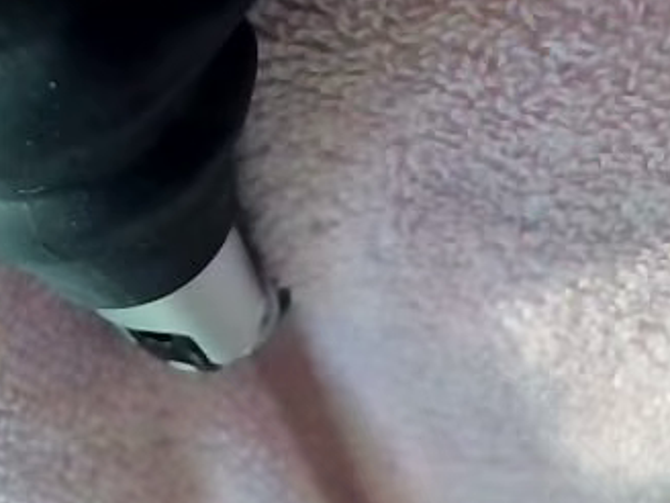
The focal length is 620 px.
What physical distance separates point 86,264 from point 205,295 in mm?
14

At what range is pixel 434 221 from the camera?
0.277ft

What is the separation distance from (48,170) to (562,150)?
5.9 cm

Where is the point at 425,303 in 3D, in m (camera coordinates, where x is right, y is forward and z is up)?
(0.014, 0.092, -0.008)

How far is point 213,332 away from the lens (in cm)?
8.0

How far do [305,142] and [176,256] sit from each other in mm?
23

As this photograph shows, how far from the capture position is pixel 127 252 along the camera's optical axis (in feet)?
0.213

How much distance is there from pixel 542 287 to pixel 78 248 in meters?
0.061

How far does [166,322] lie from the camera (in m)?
0.075

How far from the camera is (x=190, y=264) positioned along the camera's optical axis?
0.229 ft

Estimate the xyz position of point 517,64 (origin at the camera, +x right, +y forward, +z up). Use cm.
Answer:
(2.2, 7.2, 2.2)

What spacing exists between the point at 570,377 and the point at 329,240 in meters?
0.044

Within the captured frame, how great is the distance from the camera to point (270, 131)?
78mm

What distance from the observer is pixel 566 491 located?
116mm

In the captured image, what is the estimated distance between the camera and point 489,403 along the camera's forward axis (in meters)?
0.105

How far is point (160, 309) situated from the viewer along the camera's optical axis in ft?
0.239

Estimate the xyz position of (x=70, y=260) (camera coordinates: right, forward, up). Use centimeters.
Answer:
(-2.8, 6.4, -0.1)
